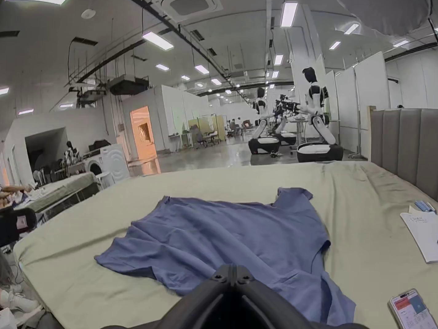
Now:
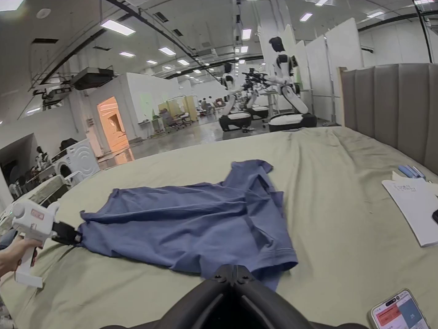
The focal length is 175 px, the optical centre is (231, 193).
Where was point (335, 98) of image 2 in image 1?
[361, 130]
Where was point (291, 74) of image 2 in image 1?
[322, 105]
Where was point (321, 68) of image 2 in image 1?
[349, 99]
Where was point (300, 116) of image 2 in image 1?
[328, 146]
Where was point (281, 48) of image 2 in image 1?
[314, 79]
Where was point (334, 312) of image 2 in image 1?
[365, 301]
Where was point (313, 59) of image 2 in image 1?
[341, 90]
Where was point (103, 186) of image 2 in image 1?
[145, 192]
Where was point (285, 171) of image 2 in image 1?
[322, 199]
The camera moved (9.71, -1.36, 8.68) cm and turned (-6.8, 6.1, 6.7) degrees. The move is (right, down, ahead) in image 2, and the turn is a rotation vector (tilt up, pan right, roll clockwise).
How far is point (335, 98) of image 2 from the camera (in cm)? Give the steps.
In image 1: (361, 130)
Lens distortion: too large to triangulate
Depth ≈ 251.8 cm
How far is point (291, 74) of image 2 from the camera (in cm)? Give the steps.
In image 1: (322, 105)
Lens distortion: too large to triangulate
Depth ≈ 195.7 cm
